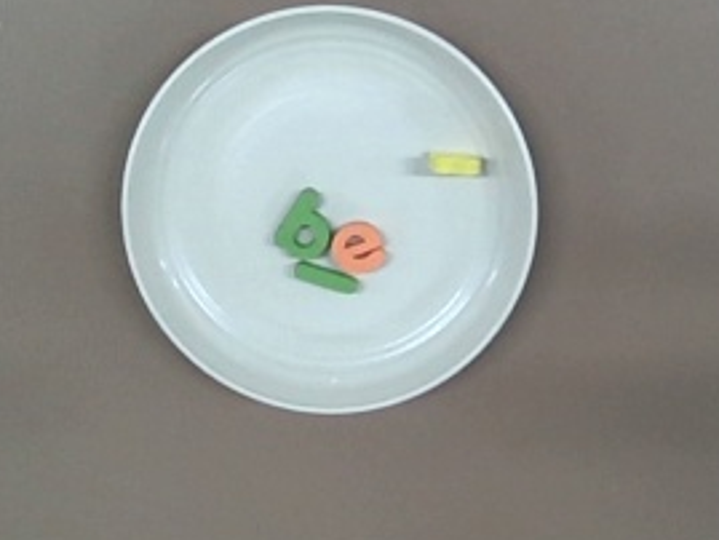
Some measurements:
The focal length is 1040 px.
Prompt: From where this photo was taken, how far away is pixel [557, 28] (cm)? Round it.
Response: roughly 49 cm

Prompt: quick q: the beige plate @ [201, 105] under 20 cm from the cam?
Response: no

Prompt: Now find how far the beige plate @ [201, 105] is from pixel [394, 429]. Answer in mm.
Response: roughly 192 mm

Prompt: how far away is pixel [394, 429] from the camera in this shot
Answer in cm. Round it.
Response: roughly 54 cm

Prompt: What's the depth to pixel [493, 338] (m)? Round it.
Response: roughly 0.53 m

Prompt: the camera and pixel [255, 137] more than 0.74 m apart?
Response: no

